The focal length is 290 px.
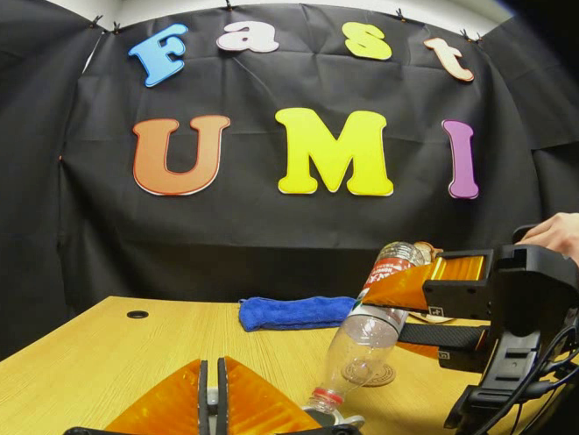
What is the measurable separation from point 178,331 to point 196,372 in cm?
44.3

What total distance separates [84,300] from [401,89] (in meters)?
1.370

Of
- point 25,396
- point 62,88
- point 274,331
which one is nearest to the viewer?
point 25,396

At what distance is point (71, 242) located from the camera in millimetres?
681

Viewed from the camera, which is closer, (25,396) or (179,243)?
(25,396)

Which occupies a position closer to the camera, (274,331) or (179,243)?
(274,331)

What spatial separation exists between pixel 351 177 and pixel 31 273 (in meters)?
1.009

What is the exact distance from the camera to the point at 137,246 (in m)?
0.711

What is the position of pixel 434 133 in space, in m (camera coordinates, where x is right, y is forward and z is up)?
(0.519, 0.842, 0.331)

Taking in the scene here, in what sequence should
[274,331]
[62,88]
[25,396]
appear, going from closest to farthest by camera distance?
[25,396], [274,331], [62,88]

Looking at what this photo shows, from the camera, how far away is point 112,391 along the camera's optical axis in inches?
9.19

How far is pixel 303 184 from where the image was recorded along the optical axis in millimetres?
786

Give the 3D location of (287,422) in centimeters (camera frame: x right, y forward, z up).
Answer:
(0.6, 7.7, -8.3)

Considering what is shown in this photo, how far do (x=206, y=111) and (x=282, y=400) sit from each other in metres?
0.889

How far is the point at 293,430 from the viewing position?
0.072m

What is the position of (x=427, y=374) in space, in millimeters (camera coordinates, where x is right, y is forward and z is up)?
(245, 345, -265)

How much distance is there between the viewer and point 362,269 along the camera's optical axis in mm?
778

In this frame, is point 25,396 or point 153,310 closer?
point 25,396

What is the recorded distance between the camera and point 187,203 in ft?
2.453

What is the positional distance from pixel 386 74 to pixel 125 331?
3.879ft

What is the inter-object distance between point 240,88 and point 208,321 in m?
0.795

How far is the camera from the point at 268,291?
0.747m

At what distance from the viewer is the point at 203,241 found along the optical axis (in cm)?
73.0
